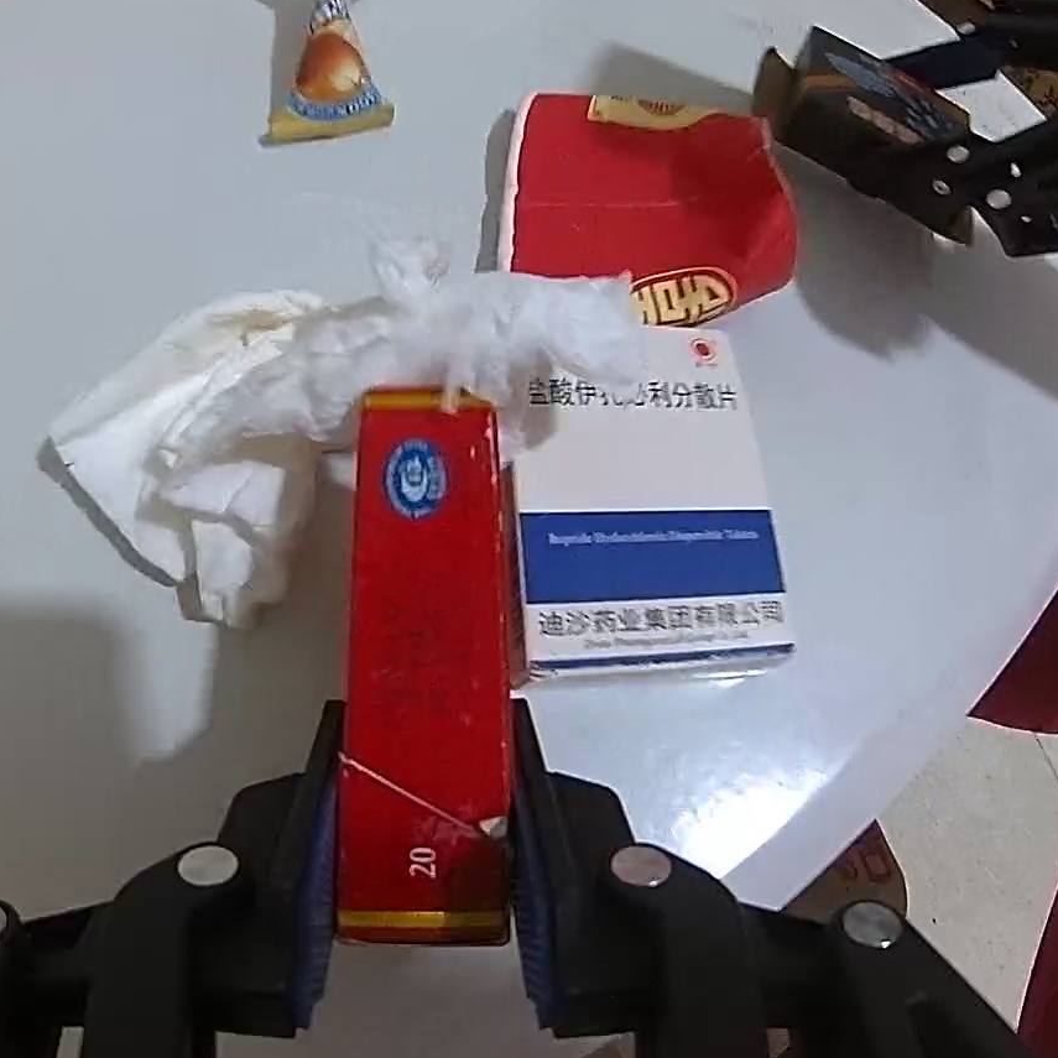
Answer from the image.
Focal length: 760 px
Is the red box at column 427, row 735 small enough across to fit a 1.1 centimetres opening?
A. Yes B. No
B

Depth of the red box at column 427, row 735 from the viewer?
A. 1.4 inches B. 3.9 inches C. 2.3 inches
B

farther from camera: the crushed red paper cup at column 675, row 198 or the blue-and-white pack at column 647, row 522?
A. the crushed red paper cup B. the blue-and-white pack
A

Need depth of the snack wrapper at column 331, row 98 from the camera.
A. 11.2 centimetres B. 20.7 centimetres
B

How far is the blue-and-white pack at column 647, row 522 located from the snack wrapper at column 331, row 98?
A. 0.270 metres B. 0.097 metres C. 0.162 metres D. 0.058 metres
C

